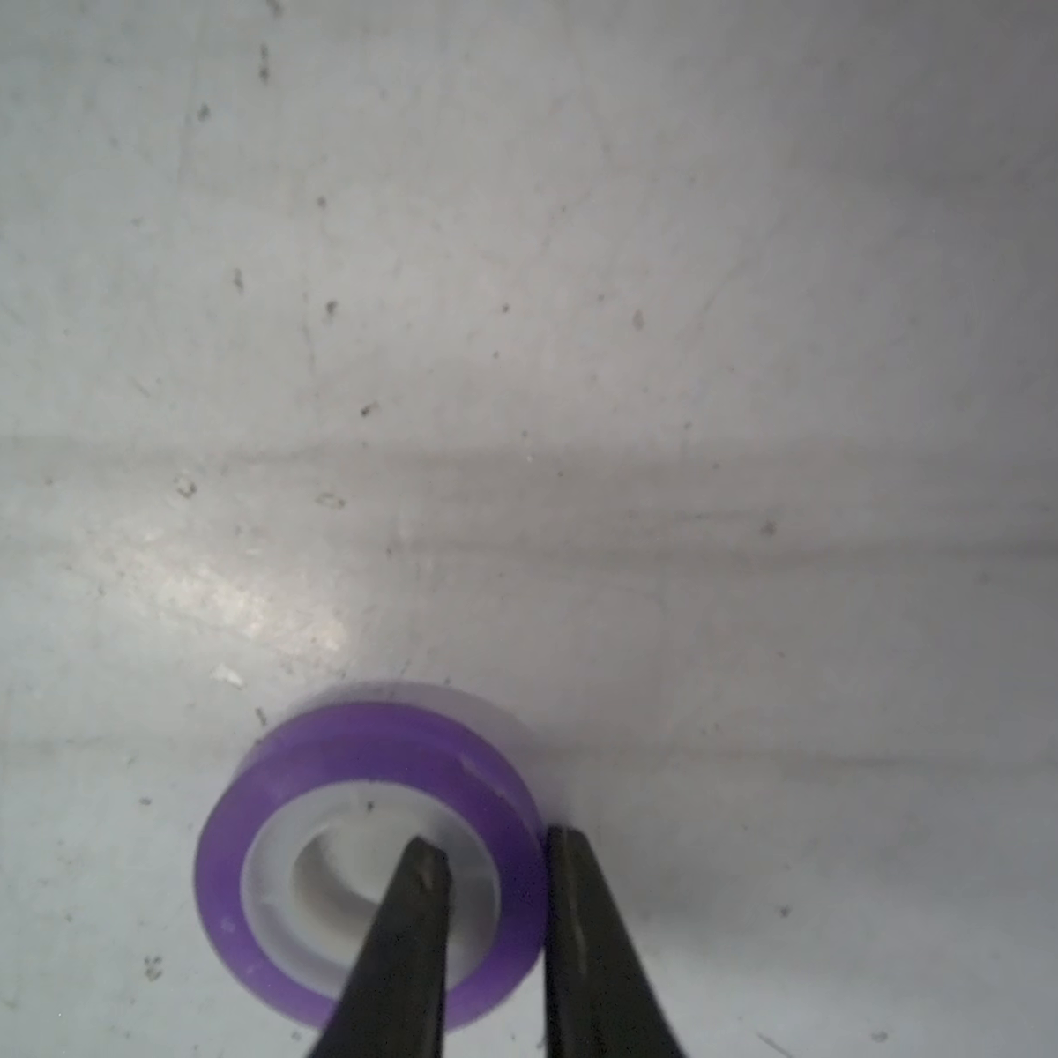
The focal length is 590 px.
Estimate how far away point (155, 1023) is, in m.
0.106
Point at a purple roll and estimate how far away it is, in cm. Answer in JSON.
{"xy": [363, 773], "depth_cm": 8.1}
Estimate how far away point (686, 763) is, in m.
0.090
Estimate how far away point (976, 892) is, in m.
0.094
